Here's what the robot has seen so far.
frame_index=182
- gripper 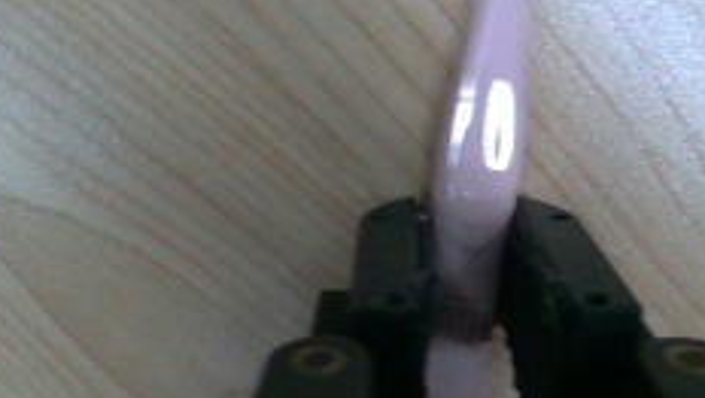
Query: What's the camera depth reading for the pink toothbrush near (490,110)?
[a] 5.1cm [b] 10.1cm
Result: b
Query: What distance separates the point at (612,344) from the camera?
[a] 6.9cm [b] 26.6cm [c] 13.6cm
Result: a
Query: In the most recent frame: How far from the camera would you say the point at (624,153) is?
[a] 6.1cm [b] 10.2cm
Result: b
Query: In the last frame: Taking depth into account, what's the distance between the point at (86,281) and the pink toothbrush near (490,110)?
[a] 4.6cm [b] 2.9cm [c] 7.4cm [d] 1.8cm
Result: c
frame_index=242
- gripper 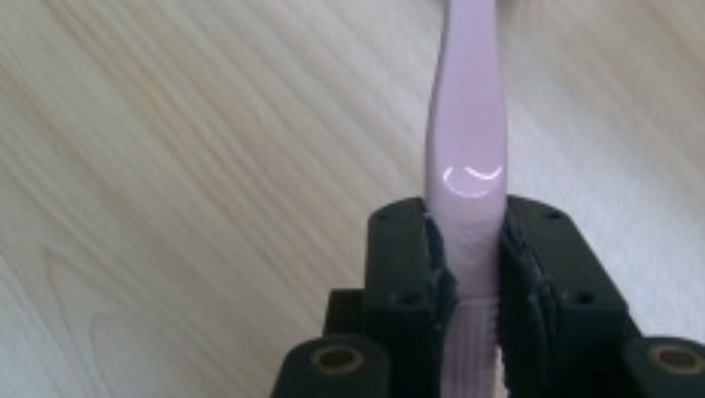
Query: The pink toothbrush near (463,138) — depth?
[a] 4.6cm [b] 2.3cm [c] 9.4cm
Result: c
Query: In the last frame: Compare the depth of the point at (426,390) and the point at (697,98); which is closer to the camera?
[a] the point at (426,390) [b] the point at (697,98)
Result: a
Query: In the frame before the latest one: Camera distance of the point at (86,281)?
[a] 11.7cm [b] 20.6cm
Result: a
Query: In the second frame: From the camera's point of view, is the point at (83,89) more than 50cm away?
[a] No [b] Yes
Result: a
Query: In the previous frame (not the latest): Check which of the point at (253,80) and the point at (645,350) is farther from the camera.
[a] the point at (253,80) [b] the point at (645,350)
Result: a
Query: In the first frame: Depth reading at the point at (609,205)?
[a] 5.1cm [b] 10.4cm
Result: b
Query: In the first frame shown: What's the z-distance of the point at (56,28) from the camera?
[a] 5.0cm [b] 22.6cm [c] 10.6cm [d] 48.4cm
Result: c
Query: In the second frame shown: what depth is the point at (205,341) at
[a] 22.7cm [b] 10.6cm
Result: a
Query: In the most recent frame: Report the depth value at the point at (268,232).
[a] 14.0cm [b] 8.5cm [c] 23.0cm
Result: c
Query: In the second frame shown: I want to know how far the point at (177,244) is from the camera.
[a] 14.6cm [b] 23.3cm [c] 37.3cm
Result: b
